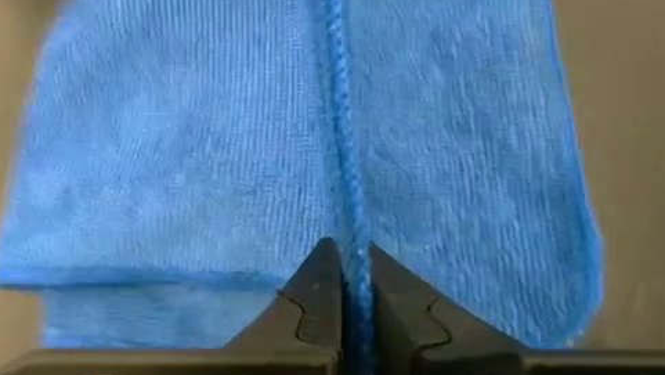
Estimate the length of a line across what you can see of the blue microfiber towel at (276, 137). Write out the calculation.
Physical size ≈ 16.8 cm
Edges: (22, 137), (574, 137)
Size in the image = 574 - 22 = 552 px
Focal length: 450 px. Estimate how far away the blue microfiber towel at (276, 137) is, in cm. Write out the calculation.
Depth = focal length · physical size / size in the image = 450 · 16.8 / 552 = 13.7 cm
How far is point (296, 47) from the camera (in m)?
0.142
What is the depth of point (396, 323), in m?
0.066
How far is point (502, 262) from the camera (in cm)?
11.8
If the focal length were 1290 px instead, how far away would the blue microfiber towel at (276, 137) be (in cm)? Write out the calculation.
Depth = focal length · physical size / size in the image = 1290 · 16.8 / 552 = 39.3 cm
